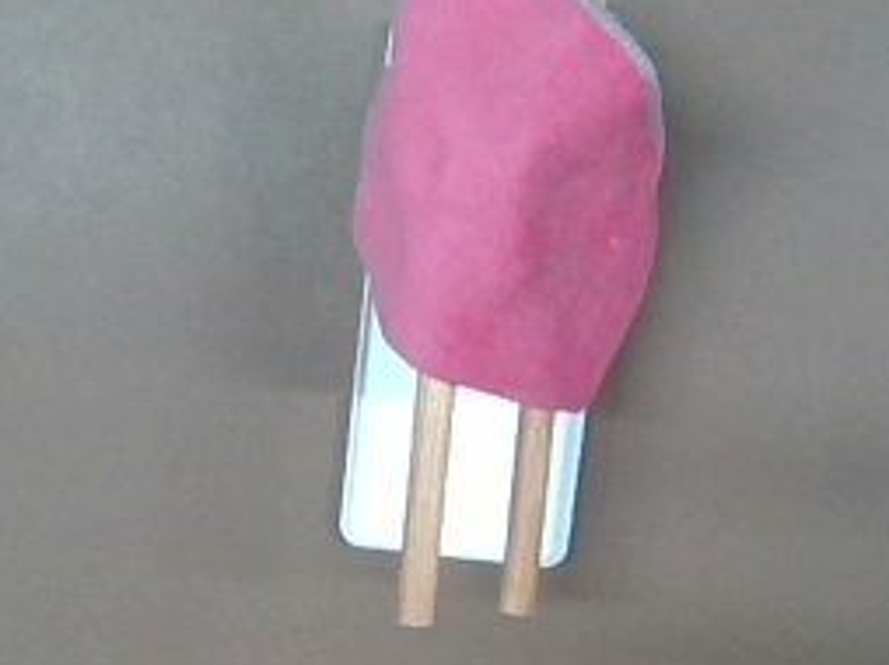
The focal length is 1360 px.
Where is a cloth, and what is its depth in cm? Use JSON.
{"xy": [509, 180], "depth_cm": 46.4}
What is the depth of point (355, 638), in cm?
64.1
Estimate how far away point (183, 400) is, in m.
0.629
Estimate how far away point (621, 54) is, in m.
0.458
